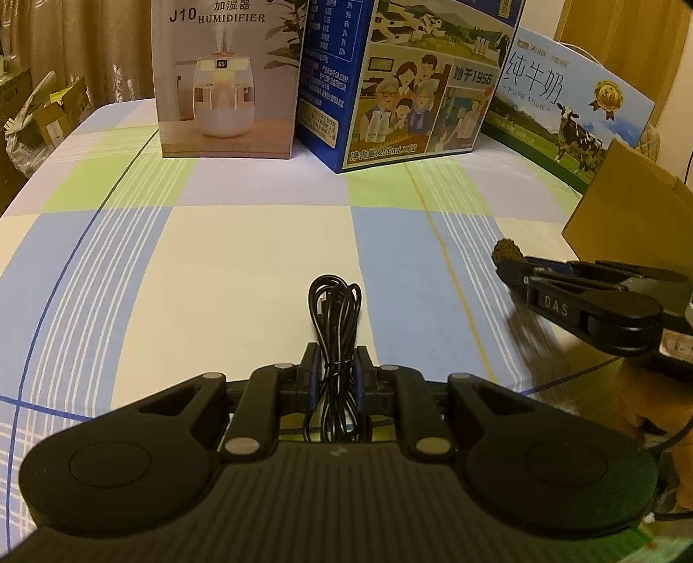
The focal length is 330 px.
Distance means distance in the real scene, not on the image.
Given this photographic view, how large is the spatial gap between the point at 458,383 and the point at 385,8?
0.829 ft

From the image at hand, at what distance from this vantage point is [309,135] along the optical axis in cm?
30.1

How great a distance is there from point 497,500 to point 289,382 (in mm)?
74

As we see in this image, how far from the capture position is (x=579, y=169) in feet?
1.245

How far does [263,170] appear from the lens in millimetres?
276

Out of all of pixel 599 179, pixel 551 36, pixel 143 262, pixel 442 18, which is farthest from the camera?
pixel 551 36

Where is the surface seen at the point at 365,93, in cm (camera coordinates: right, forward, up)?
(1.6, 23.9, 15.5)

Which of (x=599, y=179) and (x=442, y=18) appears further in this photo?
(x=599, y=179)

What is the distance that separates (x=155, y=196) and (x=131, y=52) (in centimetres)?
120.6

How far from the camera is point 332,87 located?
24.5cm

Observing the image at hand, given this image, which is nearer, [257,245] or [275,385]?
[275,385]

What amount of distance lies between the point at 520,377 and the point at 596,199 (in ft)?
0.683

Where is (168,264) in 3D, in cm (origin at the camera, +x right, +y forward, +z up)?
(-11.6, 19.1, 1.1)

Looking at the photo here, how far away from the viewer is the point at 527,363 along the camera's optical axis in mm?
189

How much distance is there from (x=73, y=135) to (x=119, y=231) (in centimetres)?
25.9

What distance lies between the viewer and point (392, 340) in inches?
7.30

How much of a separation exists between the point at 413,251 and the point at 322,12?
0.725 ft

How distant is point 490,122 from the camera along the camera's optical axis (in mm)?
441

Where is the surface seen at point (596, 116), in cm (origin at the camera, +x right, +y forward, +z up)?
(35.9, 31.8, 23.1)

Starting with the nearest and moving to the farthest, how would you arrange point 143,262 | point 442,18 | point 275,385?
point 275,385 < point 143,262 < point 442,18

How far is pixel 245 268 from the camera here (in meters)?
0.201

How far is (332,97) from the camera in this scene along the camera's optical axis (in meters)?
0.250

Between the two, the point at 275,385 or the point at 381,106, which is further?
the point at 381,106
